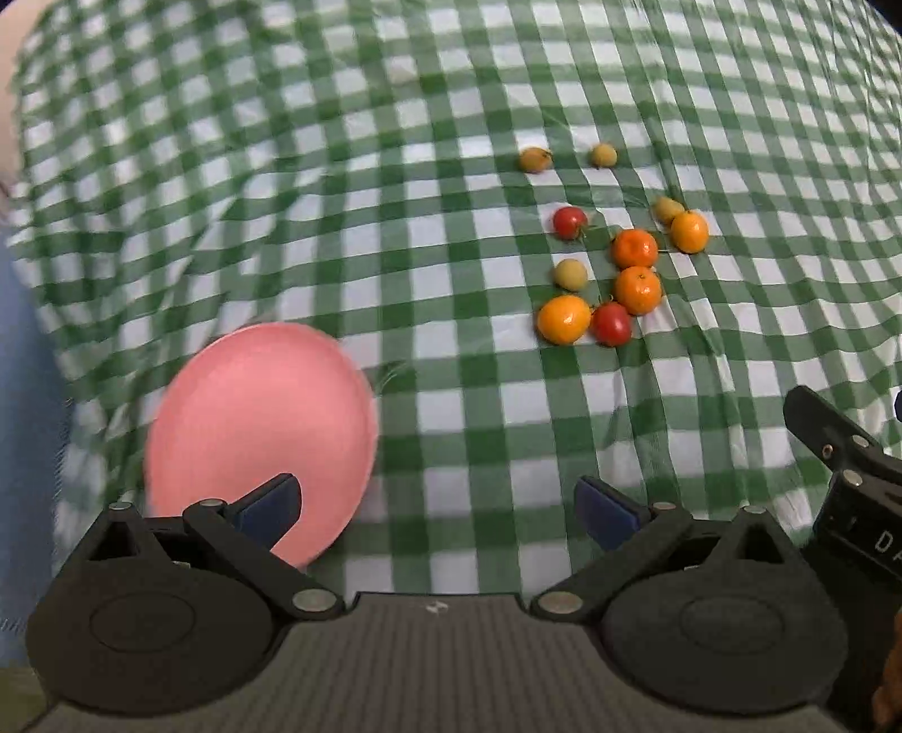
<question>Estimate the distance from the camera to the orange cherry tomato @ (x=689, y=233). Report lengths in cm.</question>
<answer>31.5 centimetres</answer>
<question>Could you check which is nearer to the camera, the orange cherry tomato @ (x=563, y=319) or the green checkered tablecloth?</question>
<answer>The orange cherry tomato</answer>
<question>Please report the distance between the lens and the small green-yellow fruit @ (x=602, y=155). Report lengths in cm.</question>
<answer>36.4 centimetres</answer>
